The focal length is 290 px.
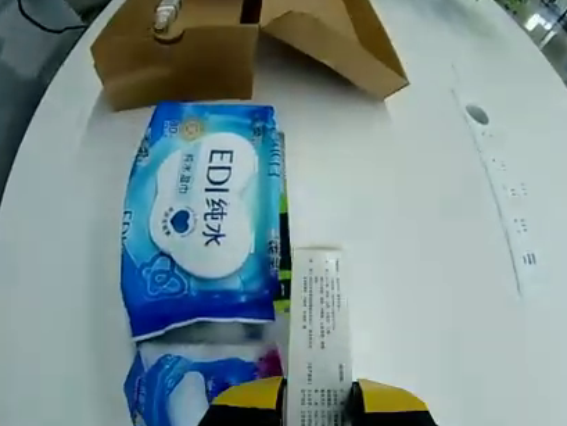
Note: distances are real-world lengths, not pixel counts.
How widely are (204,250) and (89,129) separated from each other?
20.8 centimetres

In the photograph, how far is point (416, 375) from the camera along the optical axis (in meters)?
0.192

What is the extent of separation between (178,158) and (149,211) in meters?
0.045

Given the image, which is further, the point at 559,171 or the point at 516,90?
the point at 516,90

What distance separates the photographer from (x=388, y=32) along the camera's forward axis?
385 millimetres

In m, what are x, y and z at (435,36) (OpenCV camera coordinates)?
(0.262, -0.333, 0.413)

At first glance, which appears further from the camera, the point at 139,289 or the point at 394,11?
the point at 394,11

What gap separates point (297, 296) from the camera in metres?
0.130

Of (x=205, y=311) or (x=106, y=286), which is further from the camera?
(x=106, y=286)

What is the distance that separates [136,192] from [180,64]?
4.80 inches

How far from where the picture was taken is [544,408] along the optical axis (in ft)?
0.573

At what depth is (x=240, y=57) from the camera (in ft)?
0.760

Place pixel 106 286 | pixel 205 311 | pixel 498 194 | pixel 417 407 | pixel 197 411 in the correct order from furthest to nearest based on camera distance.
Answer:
1. pixel 498 194
2. pixel 106 286
3. pixel 205 311
4. pixel 197 411
5. pixel 417 407

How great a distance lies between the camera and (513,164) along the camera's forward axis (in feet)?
1.002

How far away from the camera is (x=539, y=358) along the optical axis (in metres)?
0.201

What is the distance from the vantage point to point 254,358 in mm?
150

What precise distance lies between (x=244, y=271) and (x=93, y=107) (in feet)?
0.867

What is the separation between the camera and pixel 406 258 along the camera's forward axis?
0.762 feet

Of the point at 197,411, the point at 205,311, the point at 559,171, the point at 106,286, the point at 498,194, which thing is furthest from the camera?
the point at 559,171

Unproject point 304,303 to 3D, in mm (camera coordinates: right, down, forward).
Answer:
(9, 41, 128)

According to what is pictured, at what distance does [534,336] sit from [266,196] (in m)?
0.316

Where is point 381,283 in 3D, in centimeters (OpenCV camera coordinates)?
(7.9, 5.7, 22.1)

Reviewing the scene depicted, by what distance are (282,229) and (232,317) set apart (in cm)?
8.5
